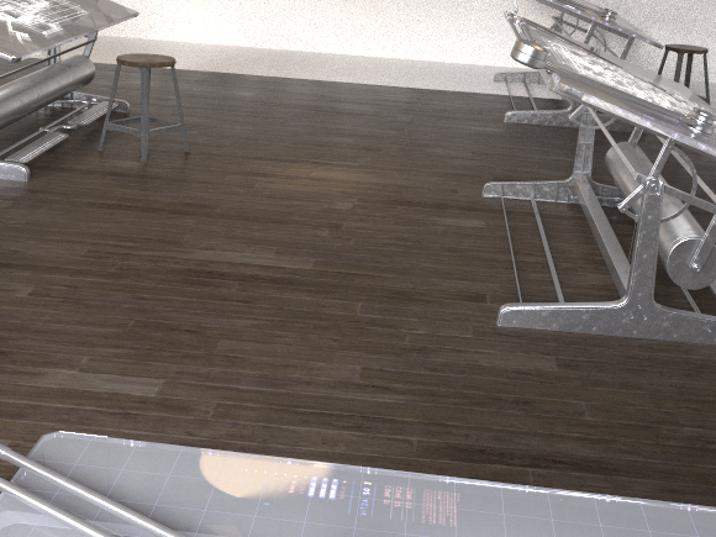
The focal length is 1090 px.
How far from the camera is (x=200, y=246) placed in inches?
179

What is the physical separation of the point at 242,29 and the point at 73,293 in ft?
21.1

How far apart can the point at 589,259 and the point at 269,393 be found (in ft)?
6.27

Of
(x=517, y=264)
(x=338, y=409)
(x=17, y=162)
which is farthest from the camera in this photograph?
(x=17, y=162)

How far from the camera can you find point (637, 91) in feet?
13.8

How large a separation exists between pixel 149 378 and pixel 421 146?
11.6ft

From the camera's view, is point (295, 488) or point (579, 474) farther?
point (579, 474)

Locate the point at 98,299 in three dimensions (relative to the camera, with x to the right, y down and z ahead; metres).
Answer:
(-0.92, 0.11, 3.93)

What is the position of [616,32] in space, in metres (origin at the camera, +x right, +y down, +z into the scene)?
(1.75, -1.59, 7.23)

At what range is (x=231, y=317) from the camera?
152 inches

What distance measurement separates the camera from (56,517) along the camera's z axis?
1216 mm

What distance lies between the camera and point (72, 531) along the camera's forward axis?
1214mm

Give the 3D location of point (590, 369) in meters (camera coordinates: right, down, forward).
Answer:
(0.76, 0.33, 3.63)

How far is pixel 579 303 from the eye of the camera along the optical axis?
392 centimetres

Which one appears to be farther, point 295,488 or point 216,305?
point 216,305

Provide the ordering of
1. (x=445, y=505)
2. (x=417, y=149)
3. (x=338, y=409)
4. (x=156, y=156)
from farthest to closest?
(x=417, y=149) > (x=156, y=156) > (x=338, y=409) > (x=445, y=505)

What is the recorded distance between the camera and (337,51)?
9.99 m

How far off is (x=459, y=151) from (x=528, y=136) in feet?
2.42

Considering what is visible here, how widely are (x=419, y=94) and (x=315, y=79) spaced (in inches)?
35.2

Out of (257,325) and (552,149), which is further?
(552,149)

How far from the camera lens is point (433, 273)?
4.42 metres

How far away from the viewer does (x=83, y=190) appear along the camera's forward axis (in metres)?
5.21

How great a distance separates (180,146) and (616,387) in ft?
11.1
